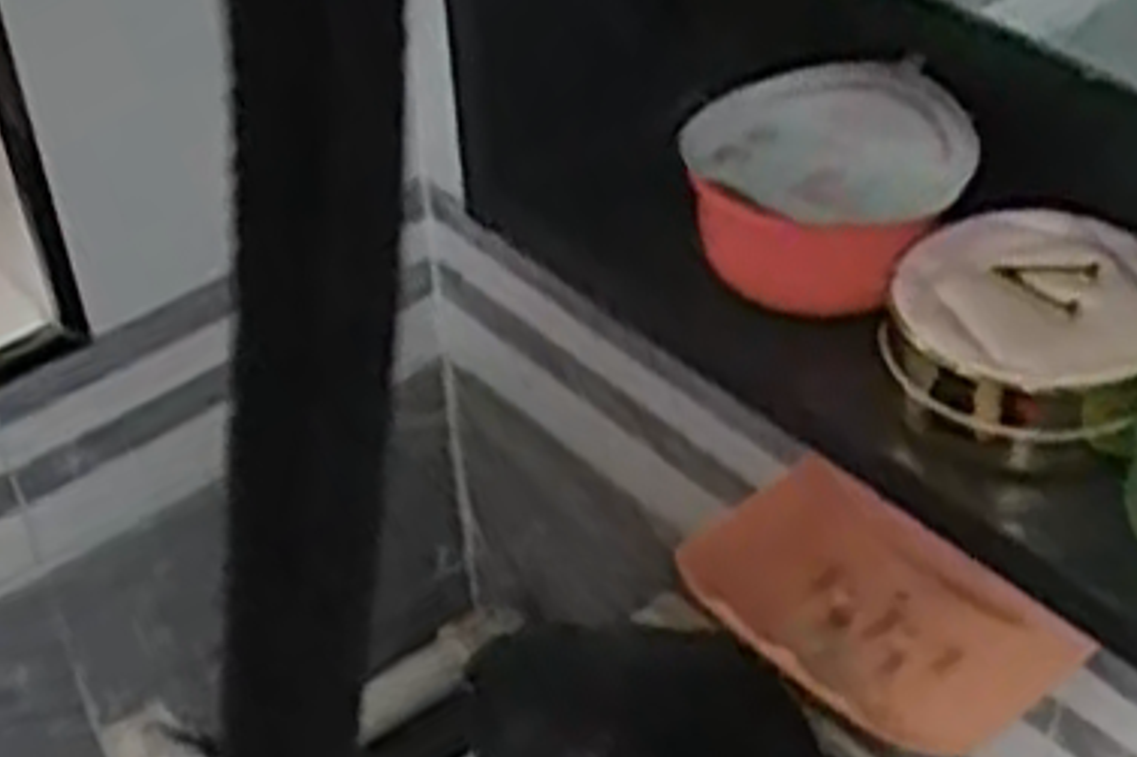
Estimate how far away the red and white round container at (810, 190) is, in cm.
52.5
